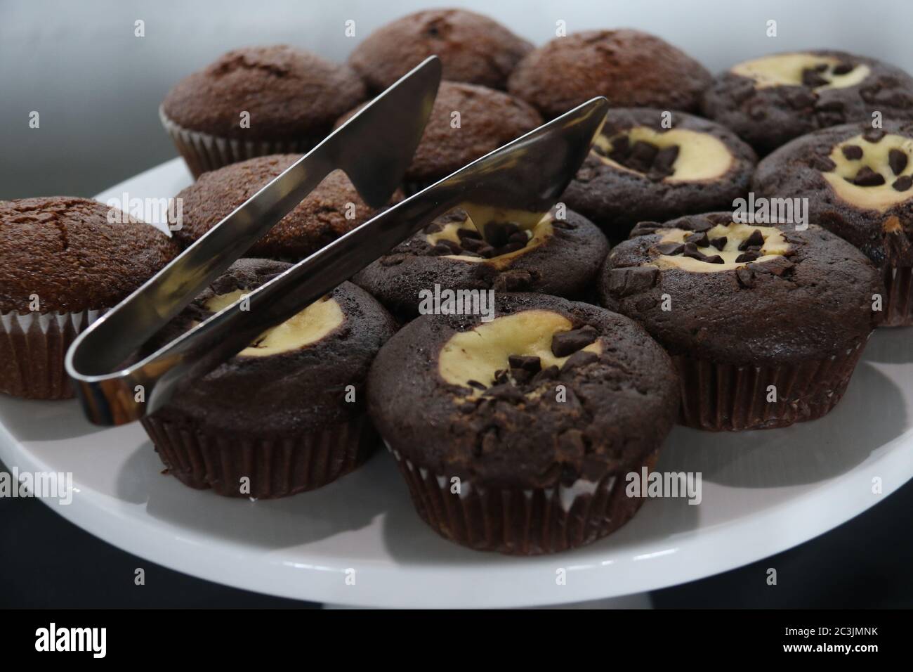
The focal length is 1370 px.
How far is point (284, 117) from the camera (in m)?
0.521
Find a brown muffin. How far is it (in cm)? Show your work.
Pixel: (524, 420)
Endpoints: (376, 422), (672, 417)
Size in the image = √((672 − 376)² + (422 − 417)²) = 296 px
Real size ≈ 7.4 cm
Depth = focal length × real size / size in the image = 1370 × 7.4 / 296 = 34.2 cm
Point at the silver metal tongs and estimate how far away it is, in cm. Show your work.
Pixel: (336, 261)
Endpoints: (73, 379), (602, 100)
Size in the image = √((602 − 73)² + (379 − 100)²) = 598 px
Real size ≈ 16.1 cm
Depth = focal length × real size / size in the image = 1370 × 16.1 / 598 = 36.9 cm
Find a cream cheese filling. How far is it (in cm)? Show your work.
Pixel: (501, 346)
Endpoints: (437, 365), (572, 325)
Size in the image = √((572 − 437)² + (365 − 325)²) = 141 px
Real size ≈ 3.7 cm
Depth = focal length × real size / size in the image = 1370 × 3.7 / 141 = 36.0 cm
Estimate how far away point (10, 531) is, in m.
0.460
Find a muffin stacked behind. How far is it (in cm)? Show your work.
Pixel: (289, 230)
Endpoints: (178, 197), (397, 198)
Size in the image = √((397 − 178)² + (198 − 197)²) = 219 px
Real size ≈ 6.9 cm
Depth = focal length × real size / size in the image = 1370 × 6.9 / 219 = 43.2 cm
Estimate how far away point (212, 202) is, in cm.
43.0
